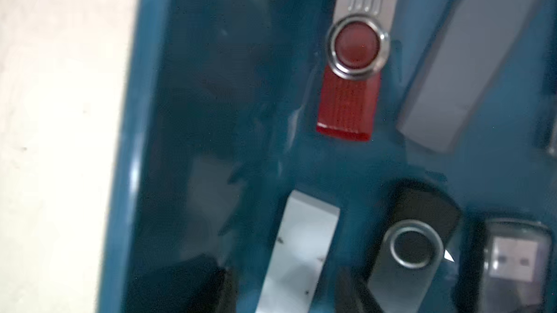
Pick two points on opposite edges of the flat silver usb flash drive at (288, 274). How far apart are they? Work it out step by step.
Actual size ≈ 1.8 cm
Opposite edges: (267, 268), (317, 284)
Size in the image = √((317 - 267)² + (284 - 268)²) = 52 px
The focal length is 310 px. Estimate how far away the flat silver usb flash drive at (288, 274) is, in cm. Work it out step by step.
Depth = focal length × actual size / size in the image = 310 × 1.8 / 52 = 10.7 cm
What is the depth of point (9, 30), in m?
0.142
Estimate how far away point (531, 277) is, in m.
0.096
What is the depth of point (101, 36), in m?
0.131
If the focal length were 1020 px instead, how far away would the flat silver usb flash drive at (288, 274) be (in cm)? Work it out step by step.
Depth = focal length × actual size / size in the image = 1020 × 1.8 / 52 = 35.3 cm
